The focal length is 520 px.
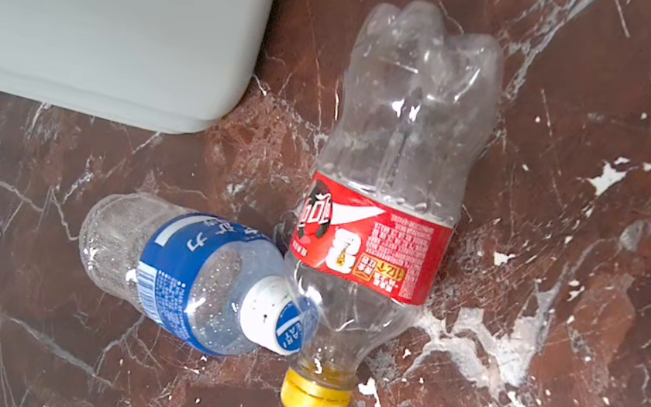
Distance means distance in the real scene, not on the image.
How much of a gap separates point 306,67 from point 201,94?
6.0 cm

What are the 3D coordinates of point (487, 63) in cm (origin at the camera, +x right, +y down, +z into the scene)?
(6.0, -4.7, 19.6)

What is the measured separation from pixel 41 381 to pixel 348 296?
0.406 metres

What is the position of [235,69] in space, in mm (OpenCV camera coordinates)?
(-48, -68, 321)

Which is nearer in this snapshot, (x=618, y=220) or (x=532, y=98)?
(x=618, y=220)

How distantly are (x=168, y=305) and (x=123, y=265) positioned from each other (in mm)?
47

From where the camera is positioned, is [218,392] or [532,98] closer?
[532,98]

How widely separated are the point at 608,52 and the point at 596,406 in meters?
0.126

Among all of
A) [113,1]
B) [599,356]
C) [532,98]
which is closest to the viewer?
[599,356]

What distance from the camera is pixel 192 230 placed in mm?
270

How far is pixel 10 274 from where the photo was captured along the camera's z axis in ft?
1.873

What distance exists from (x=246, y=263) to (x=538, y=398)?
14.2 centimetres

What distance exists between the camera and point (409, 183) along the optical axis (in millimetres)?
192

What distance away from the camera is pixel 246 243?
26.2cm

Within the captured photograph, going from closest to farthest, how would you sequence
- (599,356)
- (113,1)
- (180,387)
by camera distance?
(599,356), (113,1), (180,387)

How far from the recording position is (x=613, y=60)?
196 millimetres

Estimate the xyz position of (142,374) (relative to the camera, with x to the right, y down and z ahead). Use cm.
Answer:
(-12.8, 11.7, 38.3)

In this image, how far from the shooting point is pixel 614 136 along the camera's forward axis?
0.622 feet

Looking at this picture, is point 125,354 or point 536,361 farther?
point 125,354

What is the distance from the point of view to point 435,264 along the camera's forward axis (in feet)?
0.670

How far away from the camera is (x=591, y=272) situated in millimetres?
185

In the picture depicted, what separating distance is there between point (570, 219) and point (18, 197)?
0.558 m

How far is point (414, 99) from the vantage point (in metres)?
0.191
